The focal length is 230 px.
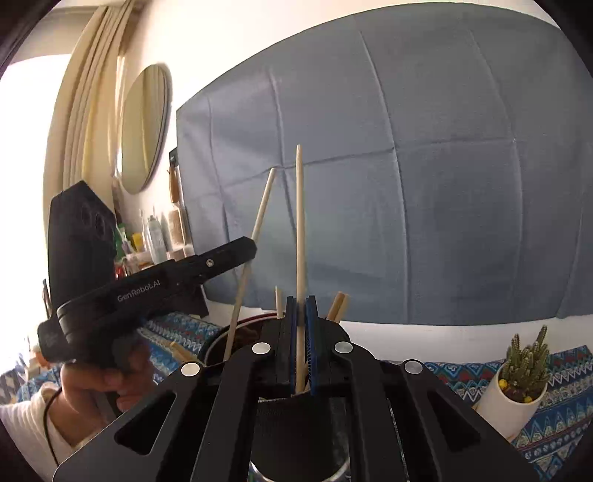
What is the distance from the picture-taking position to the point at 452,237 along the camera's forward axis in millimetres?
294

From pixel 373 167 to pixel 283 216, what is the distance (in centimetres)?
19.7

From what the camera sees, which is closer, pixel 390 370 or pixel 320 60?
pixel 390 370

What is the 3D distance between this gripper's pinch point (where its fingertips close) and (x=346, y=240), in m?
0.280

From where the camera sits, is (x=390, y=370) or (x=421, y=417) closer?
(x=421, y=417)

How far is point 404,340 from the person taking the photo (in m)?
0.371

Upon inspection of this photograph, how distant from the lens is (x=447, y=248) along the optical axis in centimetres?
30.3

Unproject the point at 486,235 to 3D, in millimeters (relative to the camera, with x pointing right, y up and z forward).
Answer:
(294, 17, 261)

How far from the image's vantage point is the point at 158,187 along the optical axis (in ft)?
2.268

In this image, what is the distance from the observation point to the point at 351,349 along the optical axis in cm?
7.6

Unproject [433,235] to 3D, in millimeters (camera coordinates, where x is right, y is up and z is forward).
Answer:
(216, 17, 310)

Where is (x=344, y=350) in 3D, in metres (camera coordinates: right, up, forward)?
(0.018, -0.038, 0.076)

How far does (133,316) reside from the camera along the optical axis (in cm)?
9.9

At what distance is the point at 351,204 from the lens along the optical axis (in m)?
0.371

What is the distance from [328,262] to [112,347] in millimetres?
369

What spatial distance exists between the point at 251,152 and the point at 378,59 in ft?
1.047

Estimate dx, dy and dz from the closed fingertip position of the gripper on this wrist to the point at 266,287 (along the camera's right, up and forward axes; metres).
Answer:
(-0.071, -0.059, 0.394)

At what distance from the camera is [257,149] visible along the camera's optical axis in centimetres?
44.1

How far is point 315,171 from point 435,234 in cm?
22.9

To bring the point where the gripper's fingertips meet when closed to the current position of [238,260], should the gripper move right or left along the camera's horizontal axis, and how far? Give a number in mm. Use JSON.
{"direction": "left", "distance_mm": 44}

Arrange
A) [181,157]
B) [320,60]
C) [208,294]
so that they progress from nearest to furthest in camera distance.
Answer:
[320,60]
[181,157]
[208,294]

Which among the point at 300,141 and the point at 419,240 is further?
the point at 300,141

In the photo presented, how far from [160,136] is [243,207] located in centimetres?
47.3

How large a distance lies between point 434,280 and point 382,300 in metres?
0.102

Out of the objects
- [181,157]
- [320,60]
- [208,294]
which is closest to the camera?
[320,60]

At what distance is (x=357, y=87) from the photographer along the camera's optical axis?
30.9 cm

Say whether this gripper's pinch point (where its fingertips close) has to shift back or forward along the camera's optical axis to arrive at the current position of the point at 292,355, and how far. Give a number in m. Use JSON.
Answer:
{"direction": "back", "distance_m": 0.052}
